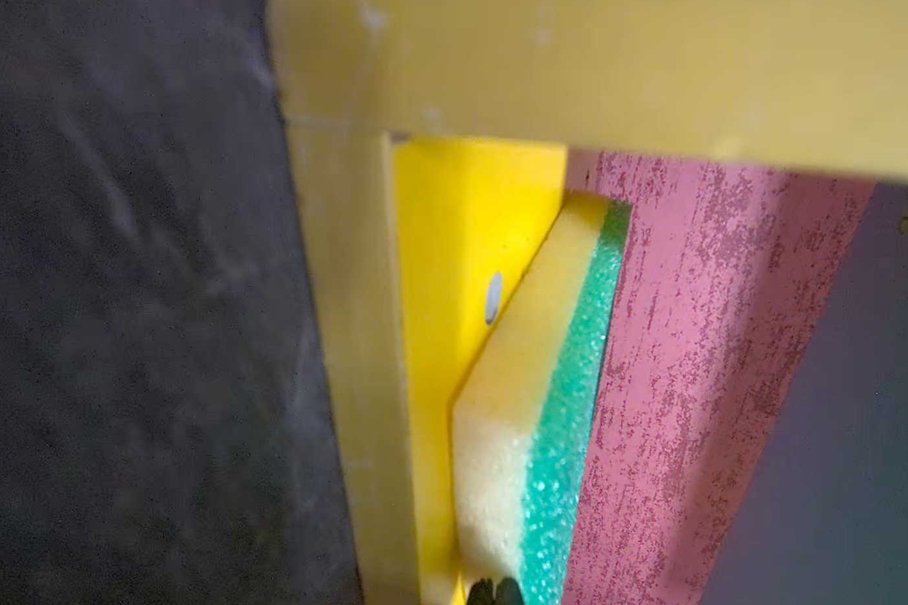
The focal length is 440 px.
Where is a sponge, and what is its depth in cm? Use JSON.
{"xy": [522, 420], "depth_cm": 7.1}
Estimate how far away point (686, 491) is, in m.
0.47
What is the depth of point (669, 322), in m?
0.41
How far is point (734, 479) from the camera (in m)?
0.45
